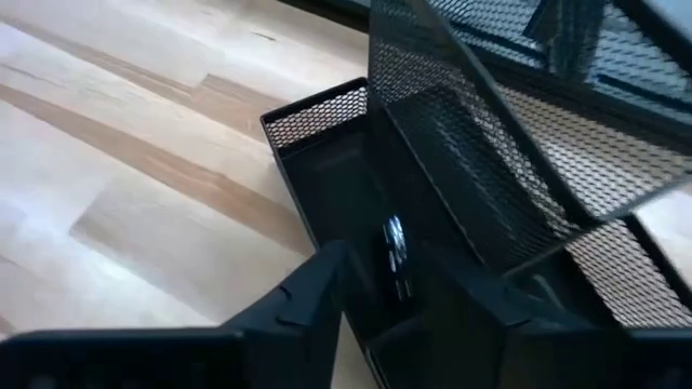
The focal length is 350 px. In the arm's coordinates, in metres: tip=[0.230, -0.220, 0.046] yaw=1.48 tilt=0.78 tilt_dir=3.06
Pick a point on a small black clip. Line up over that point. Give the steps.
Small black clip: pixel (395, 259)
Where the gripper would land: (378, 288)
Error right in the picture ≈ 0.008 m
Error up in the picture ≈ 0.013 m
Picture right, in the arm's axes = (cos(yaw), sin(yaw)) = (cos(1.48), sin(1.48)) = (0.091, 0.996)
Picture up, in the arm's axes = (-sin(yaw), cos(yaw)) = (-0.996, 0.091)
Move = error right × picture right + error up × picture up = 0.008 × (0.091, 0.996) + 0.013 × (-0.996, 0.091) = (-0.012, 0.009) m
New position = tip + move = (0.230, -0.220) + (-0.012, 0.009) = (0.218, -0.211) m
Distance to move = √((-0.012)² + 0.009²) = 0.015 m
Lined up already (within 0.02 m)? 0.015 < 0.02, so yes
